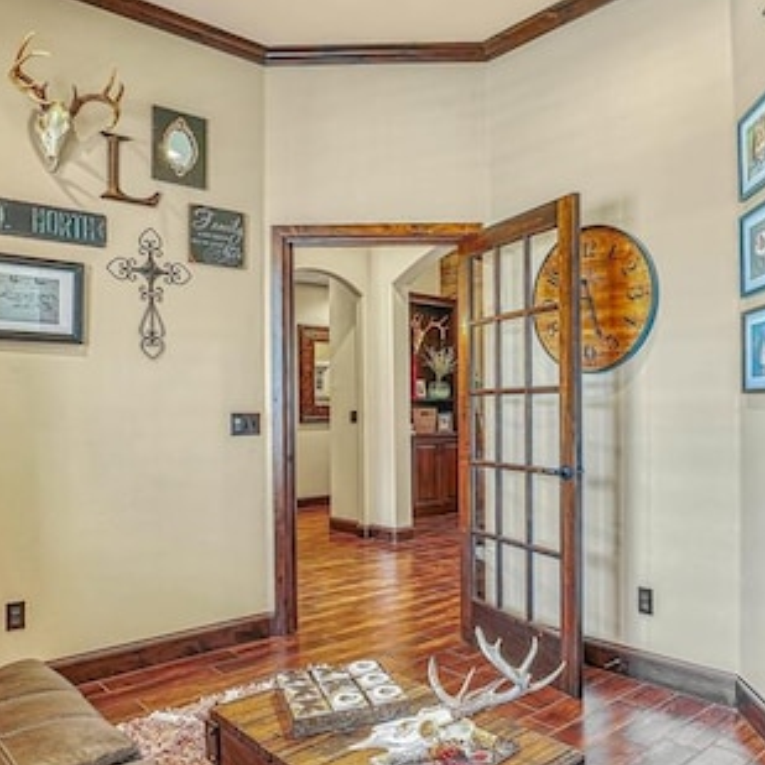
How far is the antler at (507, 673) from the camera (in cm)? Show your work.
Endpoints: (441, 708), (564, 658)
True size ≈ 28.7 cm
Size in pixels = √((564 − 441)² + (708 − 658)²) = 133 px
Focal length ≈ 750 px
Distance = focal length × true size ÷ size in pixels = 750 × 28.7 ÷ 133 = 161.8 cm
